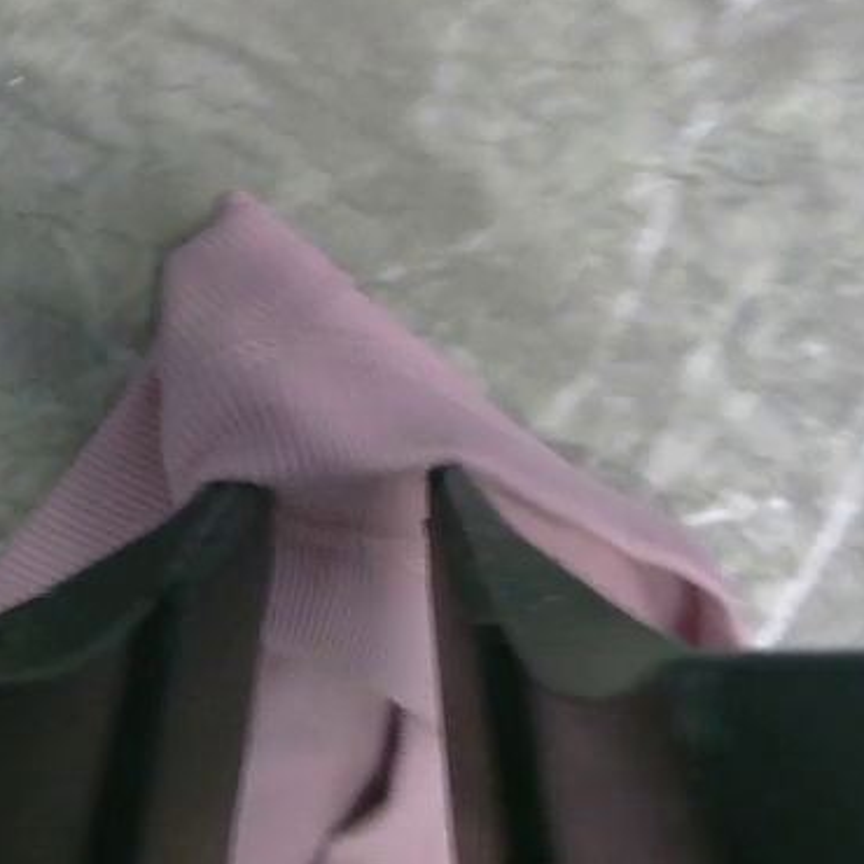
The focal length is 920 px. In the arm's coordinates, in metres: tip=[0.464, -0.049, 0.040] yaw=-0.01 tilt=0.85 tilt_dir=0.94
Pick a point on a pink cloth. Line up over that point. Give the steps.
Pink cloth: at (281, 384)
Where the gripper would land: (339, 468)
Offset right in the image ≈ -0.008 m
Offset up in the image ≈ 0.014 m
Image right, in the arm's axes = (cos(yaw), sin(yaw)) = (cos(-0.01), sin(-0.01)) = (1.000, -0.010)
Image up, in the arm's axes = (-sin(yaw), cos(yaw)) = (0.010, 1.000)
Move = offset right × image right + offset up × image up = -0.008 × (1.000, -0.010) + 0.014 × (0.010, 1.000) = (-0.008, 0.014) m
Target = tip + move = (0.464, -0.049) + (-0.008, 0.014) = (0.456, -0.035) m
Distance to move = √((-0.008)² + 0.014²) = 0.016 m
Lined up already (within 0.02 m)? 0.016 < 0.02, so yes
